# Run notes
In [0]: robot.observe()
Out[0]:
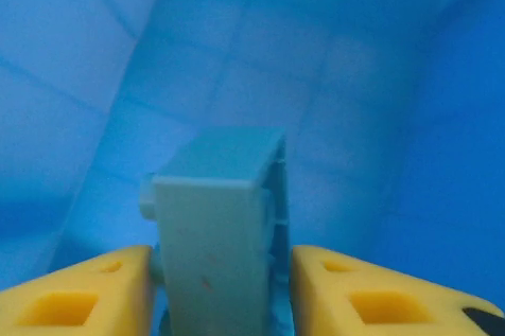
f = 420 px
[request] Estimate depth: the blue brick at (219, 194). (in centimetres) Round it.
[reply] 7 cm
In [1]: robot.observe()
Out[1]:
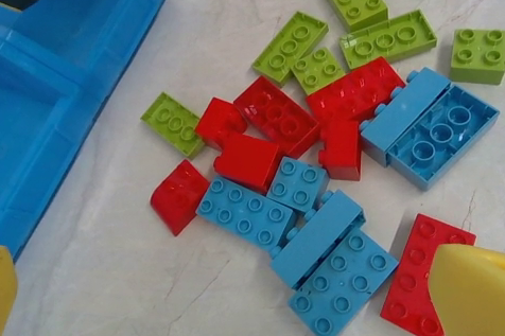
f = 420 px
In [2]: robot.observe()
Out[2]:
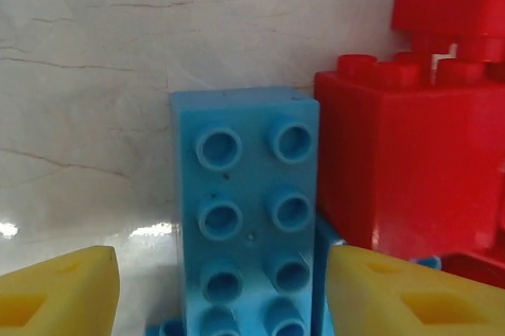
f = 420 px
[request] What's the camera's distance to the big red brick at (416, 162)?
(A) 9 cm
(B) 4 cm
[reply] (A)
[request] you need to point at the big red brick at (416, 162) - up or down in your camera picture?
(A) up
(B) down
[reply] (A)
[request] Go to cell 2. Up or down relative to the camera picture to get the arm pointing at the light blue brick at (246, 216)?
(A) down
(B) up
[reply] (B)
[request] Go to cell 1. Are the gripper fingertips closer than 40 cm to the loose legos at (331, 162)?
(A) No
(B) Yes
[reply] (B)
